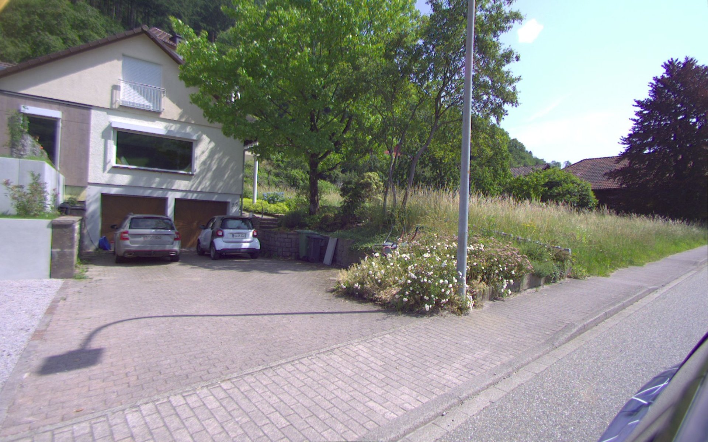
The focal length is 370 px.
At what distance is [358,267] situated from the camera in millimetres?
6742

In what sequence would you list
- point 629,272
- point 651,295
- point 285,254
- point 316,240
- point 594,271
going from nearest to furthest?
point 651,295
point 594,271
point 629,272
point 316,240
point 285,254

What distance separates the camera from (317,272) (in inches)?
385

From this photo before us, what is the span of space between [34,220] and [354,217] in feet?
31.7

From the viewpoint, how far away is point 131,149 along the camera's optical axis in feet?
71.8

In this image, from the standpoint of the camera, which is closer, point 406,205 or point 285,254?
point 406,205

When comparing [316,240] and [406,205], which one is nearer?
[406,205]

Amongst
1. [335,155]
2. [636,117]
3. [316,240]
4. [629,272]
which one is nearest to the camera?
[629,272]

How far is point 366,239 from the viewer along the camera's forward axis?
37.8 feet

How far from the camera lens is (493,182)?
24263 mm

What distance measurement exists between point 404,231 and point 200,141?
36.8ft

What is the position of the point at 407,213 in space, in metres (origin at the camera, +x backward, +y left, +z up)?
(-11.30, -1.80, 0.09)

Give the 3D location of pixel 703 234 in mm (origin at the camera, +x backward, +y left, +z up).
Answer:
(-21372, -20692, -1005)

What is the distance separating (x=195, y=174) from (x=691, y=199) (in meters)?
37.9

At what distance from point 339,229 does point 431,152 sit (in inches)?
180

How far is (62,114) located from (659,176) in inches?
1768

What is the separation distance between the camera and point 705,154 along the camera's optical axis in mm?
28248

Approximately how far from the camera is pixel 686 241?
1722cm

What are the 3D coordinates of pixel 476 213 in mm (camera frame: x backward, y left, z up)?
(-9955, -3477, 80)

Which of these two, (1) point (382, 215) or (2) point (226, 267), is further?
(1) point (382, 215)

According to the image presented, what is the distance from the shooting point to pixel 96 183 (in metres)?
14.2

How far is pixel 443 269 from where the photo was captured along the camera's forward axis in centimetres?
589

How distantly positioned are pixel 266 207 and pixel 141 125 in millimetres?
8001
